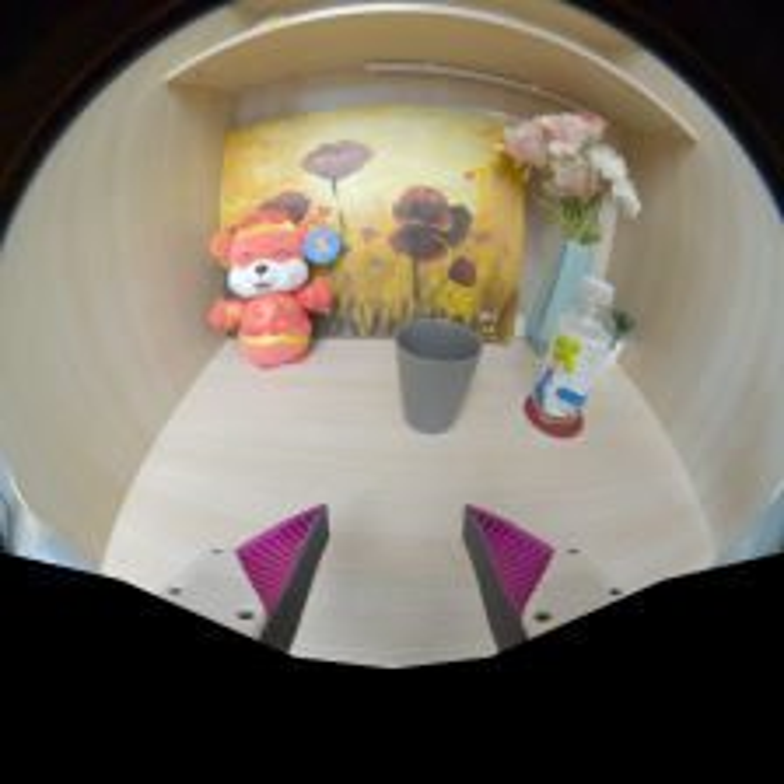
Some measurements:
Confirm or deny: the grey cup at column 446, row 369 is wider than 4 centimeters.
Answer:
yep
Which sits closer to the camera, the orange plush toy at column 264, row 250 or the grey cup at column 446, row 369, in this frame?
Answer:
the grey cup
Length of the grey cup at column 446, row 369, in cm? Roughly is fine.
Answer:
12 centimeters
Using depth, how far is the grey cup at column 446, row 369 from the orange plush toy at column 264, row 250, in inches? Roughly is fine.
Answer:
11 inches
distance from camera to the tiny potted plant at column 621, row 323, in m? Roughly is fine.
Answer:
0.42 meters
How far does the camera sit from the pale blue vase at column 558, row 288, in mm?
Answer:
389 millimeters
